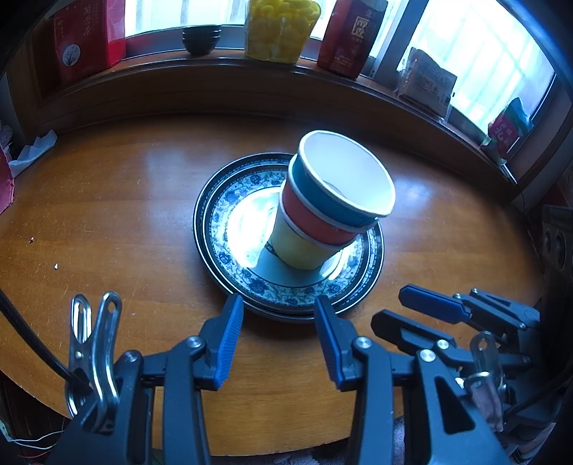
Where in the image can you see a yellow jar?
(279, 28)

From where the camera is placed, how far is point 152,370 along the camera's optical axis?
0.210ft

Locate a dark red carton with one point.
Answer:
(347,39)

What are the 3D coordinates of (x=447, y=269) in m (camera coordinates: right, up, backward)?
(0.235, -0.040, -0.239)

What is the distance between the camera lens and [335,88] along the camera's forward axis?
10.11 inches

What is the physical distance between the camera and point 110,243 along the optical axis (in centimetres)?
16.4

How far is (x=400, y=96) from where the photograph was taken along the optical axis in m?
0.309

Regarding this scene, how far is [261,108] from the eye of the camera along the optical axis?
277mm

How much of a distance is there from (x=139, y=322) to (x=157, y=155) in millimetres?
193

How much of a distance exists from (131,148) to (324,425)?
0.367 m

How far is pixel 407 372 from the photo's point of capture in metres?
0.067

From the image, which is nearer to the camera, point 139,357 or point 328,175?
point 139,357

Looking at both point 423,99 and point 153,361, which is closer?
point 153,361

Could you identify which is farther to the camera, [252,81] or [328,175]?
[252,81]

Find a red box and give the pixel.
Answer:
(85,39)

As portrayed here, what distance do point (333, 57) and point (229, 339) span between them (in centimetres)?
38.3

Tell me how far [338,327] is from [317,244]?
2.10 inches

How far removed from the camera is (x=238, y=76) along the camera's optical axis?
9.08 inches

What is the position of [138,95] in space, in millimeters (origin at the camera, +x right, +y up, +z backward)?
(-209, 218, -226)

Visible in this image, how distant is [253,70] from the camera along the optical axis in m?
0.224
